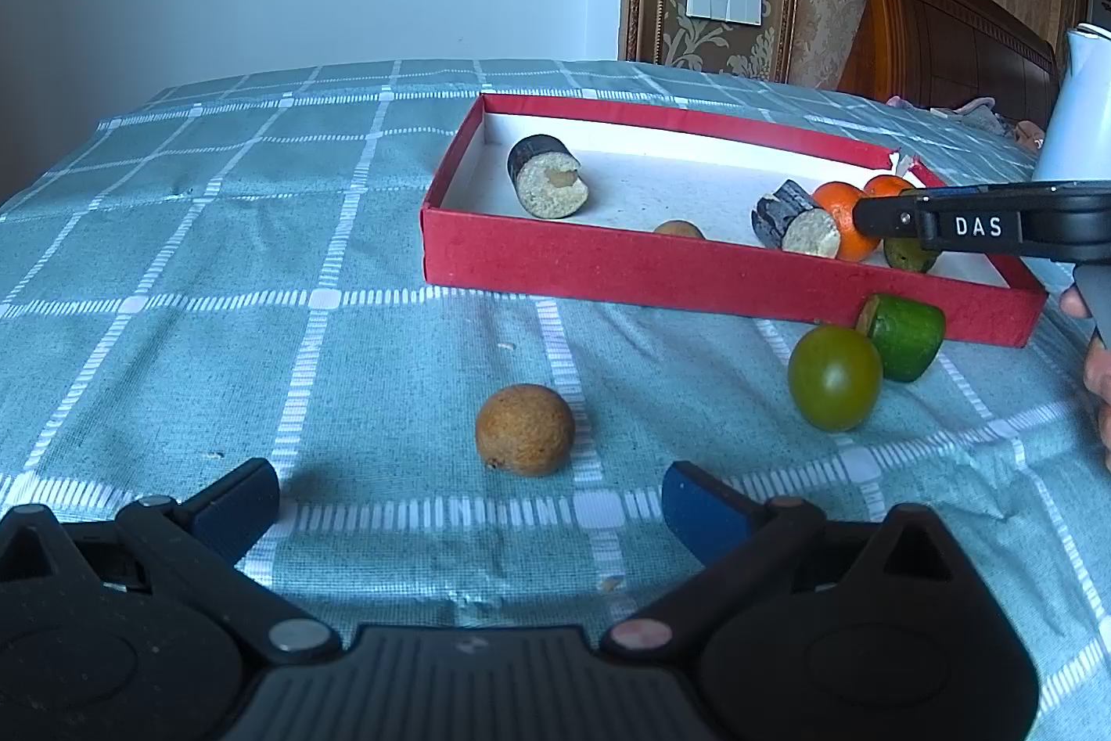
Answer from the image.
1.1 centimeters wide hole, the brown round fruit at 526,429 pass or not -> nope
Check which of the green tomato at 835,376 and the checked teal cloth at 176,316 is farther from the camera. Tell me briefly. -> The checked teal cloth is further away.
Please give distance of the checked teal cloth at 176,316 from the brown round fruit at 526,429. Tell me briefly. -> It's about 15.9 centimeters.
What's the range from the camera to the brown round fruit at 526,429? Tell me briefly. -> Looks like 15.1 centimeters.
